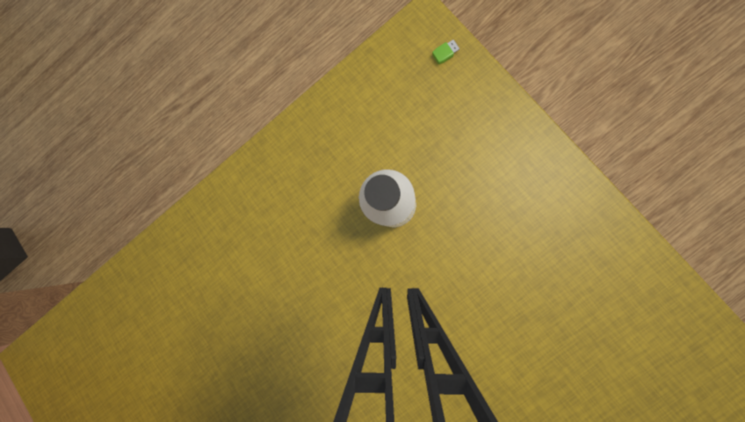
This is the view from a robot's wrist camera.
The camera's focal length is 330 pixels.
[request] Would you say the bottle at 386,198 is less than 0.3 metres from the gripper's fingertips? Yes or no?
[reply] yes
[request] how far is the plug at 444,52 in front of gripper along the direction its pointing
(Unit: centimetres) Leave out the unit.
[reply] 31.0
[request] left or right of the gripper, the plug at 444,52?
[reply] right
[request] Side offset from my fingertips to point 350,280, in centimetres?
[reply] left: 4.0
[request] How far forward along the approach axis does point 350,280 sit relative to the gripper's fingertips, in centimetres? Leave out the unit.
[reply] 22.5
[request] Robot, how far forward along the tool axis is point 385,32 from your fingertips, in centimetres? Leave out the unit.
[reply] 34.3
